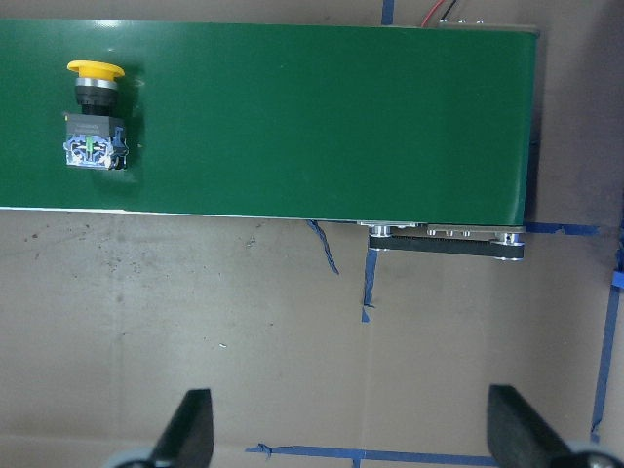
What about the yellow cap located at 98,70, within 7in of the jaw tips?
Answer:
No.
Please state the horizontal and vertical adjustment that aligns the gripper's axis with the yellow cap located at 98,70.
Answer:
6.9in left; 6.3in up.
